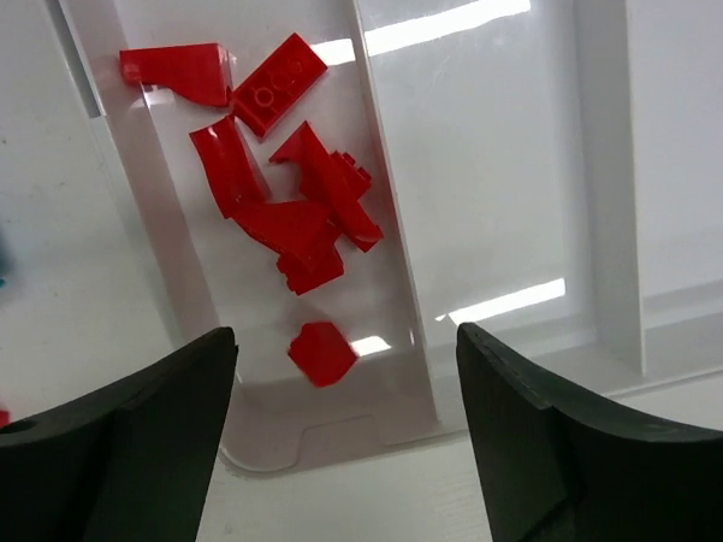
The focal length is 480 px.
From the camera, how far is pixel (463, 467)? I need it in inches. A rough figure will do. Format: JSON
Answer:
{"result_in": 9}
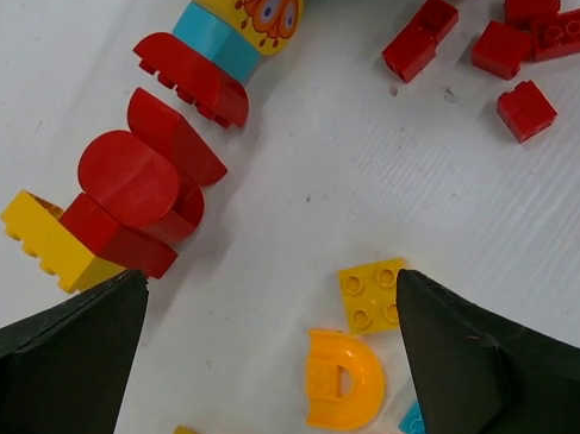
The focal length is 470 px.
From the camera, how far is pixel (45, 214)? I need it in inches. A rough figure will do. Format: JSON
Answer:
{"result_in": 9}
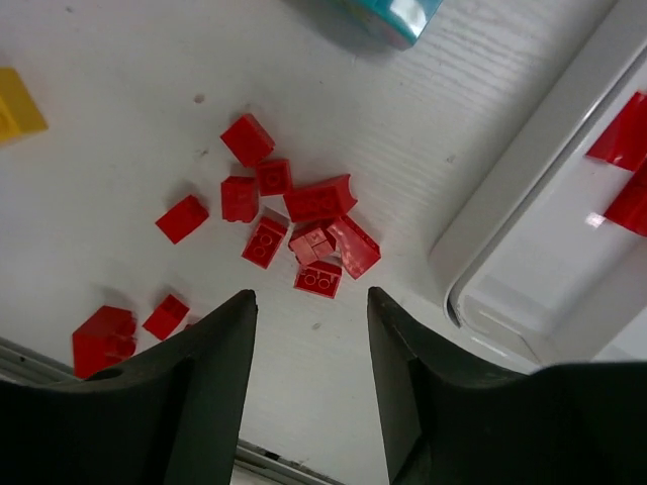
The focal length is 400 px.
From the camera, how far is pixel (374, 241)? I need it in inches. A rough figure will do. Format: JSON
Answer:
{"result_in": 9}
